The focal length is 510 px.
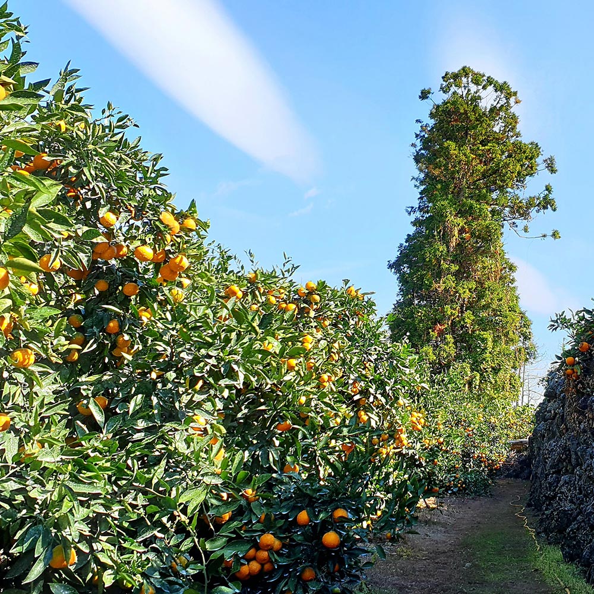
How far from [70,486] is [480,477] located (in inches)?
336

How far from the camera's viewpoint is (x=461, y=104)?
15555 mm

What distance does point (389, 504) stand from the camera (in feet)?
6.84

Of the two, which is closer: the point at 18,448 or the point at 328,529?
the point at 18,448

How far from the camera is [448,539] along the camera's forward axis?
19.0 ft

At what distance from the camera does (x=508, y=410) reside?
12.0 meters

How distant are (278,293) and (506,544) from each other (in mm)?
4142

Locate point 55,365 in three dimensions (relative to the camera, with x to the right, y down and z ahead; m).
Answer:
(-0.86, 0.24, 1.84)

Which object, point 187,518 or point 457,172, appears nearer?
point 187,518

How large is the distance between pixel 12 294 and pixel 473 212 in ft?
48.5

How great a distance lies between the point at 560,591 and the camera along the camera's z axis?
3.88 m

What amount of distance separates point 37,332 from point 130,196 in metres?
0.65

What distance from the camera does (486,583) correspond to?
13.9 ft

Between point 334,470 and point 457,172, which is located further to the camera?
point 457,172

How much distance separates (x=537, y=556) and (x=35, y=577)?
191 inches

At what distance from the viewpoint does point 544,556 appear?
4742 mm

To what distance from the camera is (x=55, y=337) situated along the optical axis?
1.78 m

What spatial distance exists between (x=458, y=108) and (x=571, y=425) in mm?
12760

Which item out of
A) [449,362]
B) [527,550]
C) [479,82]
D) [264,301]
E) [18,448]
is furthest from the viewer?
[479,82]

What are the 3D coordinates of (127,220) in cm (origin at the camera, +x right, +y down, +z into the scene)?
(-66, -30, 201)

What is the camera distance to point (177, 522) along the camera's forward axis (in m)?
2.00

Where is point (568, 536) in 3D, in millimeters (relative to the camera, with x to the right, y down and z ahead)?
(2481, 2189, 4695)

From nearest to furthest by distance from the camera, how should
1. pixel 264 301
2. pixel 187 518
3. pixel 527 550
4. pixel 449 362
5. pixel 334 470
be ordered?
pixel 187 518 < pixel 334 470 < pixel 264 301 < pixel 527 550 < pixel 449 362
